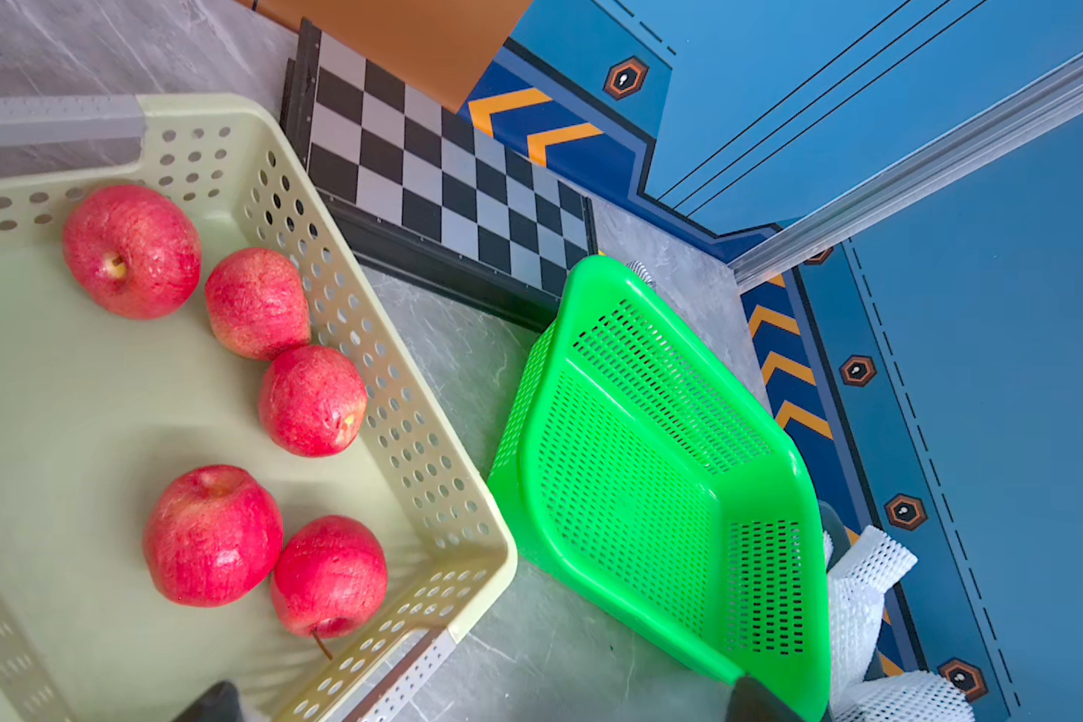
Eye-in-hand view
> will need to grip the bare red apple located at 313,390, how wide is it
5.6 cm.
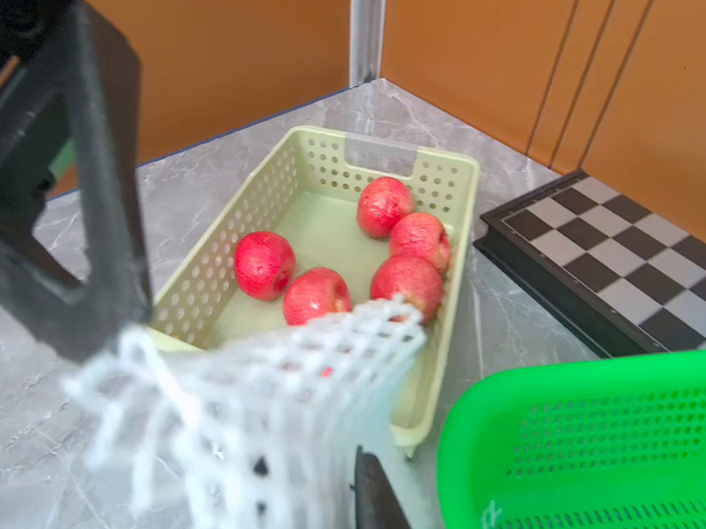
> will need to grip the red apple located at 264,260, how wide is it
5.9 cm.
